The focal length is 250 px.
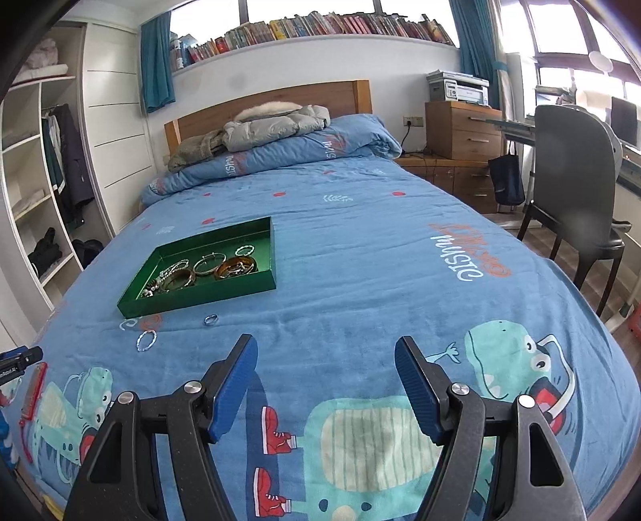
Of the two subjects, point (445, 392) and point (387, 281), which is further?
point (387, 281)

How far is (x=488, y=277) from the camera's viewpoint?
1.040 feet

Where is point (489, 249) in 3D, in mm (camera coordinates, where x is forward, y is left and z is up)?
(384, -301, 45)

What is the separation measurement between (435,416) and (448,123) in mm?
1806

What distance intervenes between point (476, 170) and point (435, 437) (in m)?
1.882

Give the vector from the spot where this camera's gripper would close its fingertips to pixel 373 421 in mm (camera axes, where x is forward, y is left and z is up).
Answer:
(57, -40, -92)

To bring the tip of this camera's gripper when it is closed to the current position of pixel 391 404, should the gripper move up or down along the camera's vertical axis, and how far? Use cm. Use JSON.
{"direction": "down", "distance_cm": 8.1}

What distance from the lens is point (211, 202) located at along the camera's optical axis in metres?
0.851

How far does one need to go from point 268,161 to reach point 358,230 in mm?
941

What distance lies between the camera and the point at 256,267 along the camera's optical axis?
15.69 inches

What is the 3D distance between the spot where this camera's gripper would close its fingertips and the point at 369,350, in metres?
0.140

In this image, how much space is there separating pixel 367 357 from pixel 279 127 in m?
1.274

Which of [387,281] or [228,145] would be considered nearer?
[387,281]

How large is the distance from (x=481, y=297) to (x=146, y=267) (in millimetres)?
619

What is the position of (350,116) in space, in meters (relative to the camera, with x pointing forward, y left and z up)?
(1.337, -0.153, 1.001)

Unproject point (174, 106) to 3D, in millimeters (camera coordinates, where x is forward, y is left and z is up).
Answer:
(1320, 1187, 1300)

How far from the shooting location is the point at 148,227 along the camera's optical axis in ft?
2.492

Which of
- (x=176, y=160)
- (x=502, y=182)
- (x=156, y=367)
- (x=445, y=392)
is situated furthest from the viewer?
(x=502, y=182)

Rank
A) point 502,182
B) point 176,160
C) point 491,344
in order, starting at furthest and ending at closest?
point 502,182 → point 176,160 → point 491,344

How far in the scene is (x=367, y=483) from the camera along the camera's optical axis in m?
0.142

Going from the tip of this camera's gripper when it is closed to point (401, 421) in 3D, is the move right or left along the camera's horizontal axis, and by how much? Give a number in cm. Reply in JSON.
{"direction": "right", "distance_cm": 6.5}

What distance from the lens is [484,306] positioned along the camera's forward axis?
27.2cm

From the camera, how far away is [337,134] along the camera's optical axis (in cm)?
119.8

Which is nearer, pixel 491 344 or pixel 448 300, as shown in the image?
pixel 491 344

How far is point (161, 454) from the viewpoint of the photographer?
0.160 m

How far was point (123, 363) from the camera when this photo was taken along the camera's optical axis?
25.5 cm

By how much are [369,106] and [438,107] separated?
0.507 m
